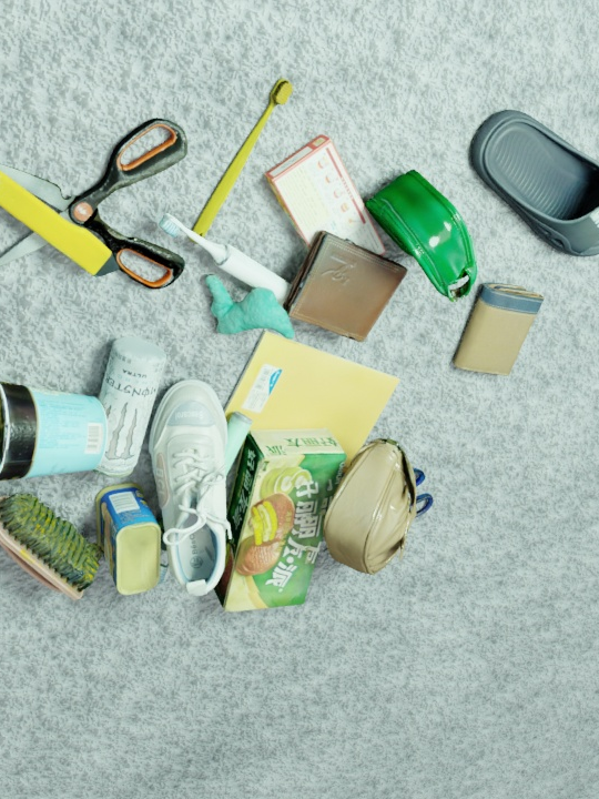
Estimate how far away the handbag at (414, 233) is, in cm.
111.2
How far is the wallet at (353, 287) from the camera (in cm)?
112.9
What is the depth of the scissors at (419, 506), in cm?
136.4
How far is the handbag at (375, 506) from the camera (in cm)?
124.6
